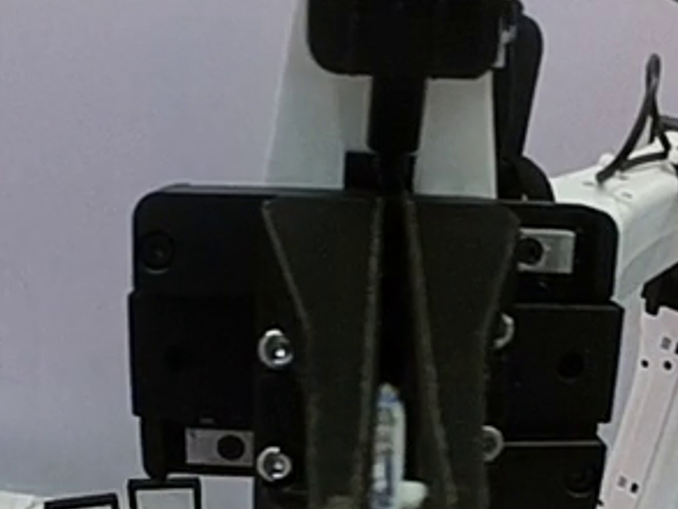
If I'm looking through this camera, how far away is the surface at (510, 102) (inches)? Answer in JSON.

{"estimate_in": 10}

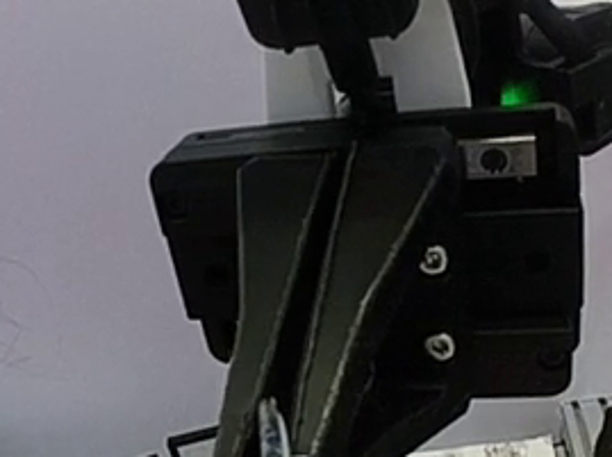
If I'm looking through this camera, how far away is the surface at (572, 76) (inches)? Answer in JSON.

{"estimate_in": 10}

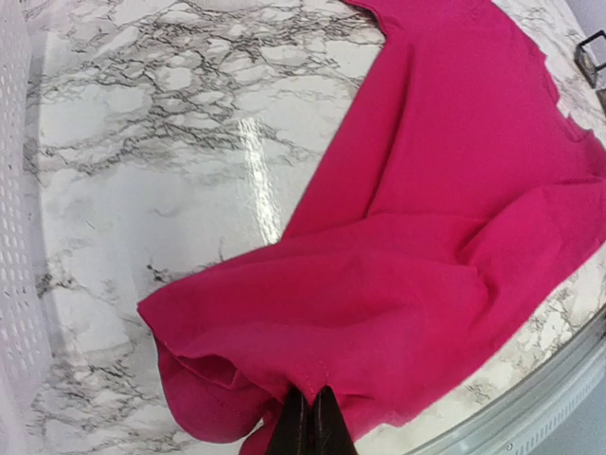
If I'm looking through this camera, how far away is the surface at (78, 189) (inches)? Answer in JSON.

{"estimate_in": 8}

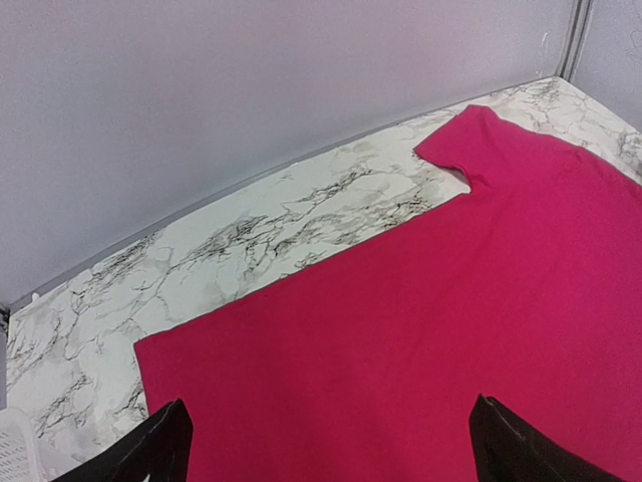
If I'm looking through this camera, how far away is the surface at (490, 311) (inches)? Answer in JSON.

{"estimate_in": 11}

